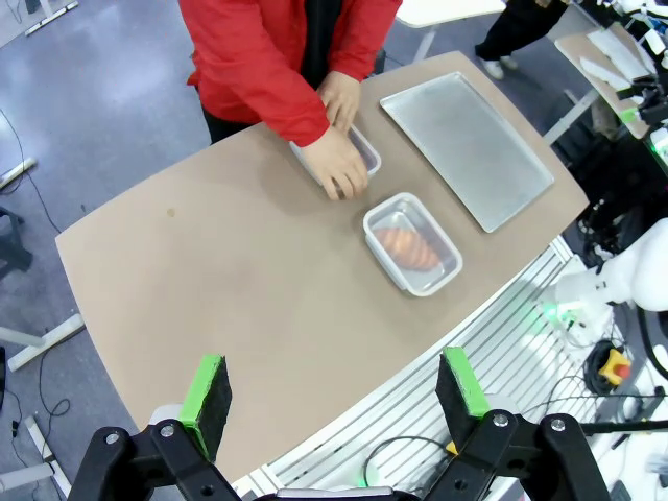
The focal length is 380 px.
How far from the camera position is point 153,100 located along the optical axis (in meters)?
1.785

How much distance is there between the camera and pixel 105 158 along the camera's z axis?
64.46 inches

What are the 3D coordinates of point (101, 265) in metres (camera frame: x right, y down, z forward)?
(-0.455, 0.018, 0.647)

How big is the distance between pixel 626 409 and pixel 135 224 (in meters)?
1.407

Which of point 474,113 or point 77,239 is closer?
point 77,239

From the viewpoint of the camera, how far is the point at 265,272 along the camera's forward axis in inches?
27.29

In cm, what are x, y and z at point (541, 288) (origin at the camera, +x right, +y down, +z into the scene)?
(56.6, 8.8, 92.6)

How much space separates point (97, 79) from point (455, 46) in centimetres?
237.5

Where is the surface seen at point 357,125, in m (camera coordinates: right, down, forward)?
(0.055, -0.301, 0.839)

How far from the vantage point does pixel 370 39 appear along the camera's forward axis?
2.303ft

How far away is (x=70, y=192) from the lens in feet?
5.092

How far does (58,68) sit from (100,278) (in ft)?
7.062

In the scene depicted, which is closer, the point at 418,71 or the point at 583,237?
the point at 418,71

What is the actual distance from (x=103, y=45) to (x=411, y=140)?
7.428ft

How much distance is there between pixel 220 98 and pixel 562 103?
2559mm

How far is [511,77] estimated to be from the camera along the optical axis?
2.256m

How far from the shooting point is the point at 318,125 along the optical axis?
64.2cm

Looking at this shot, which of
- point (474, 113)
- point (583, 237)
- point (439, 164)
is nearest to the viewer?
point (439, 164)

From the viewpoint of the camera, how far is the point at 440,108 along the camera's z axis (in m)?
0.898

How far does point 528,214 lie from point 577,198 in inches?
8.34

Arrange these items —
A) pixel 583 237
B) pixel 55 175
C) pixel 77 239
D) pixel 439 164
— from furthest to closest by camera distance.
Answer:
pixel 583 237 > pixel 55 175 > pixel 439 164 > pixel 77 239

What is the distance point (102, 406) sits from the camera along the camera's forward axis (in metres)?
1.291

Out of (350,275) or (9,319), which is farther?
(9,319)
